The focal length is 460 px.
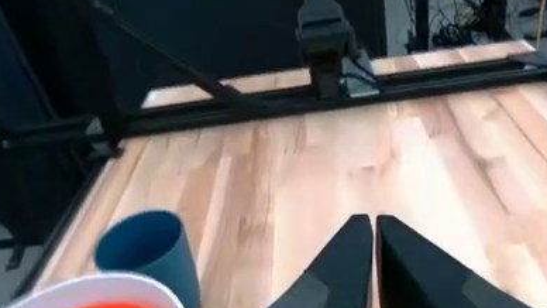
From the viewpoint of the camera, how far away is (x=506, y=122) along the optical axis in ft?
2.103

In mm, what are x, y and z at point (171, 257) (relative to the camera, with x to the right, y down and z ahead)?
(-84, 87, 396)

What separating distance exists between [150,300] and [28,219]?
82.97 inches

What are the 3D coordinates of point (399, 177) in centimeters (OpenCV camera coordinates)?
(16.5, 3.0, 58.2)

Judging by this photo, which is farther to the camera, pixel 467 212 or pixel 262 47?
pixel 262 47

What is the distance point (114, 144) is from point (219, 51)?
2.599ft

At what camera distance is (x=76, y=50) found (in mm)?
716

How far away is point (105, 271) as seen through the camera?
0.415m

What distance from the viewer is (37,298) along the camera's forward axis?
13.81 inches

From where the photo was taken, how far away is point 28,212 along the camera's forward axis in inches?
85.78

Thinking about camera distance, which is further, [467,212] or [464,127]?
[464,127]

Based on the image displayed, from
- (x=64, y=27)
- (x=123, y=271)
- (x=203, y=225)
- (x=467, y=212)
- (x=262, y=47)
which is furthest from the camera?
(x=262, y=47)

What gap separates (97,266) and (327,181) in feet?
0.991

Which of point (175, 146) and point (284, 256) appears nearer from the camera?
point (284, 256)

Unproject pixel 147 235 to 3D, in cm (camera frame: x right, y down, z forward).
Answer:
(-11.9, 7.7, 45.3)

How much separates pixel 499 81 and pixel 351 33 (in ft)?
0.892

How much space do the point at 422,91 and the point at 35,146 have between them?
65.6 cm

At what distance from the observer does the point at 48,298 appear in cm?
35.4

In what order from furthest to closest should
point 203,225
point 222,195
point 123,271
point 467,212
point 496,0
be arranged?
point 496,0, point 222,195, point 203,225, point 467,212, point 123,271

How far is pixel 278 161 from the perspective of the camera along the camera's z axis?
0.667m

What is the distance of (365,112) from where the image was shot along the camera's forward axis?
0.741 metres

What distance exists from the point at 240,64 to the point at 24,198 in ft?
4.155

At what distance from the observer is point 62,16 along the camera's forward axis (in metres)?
0.685
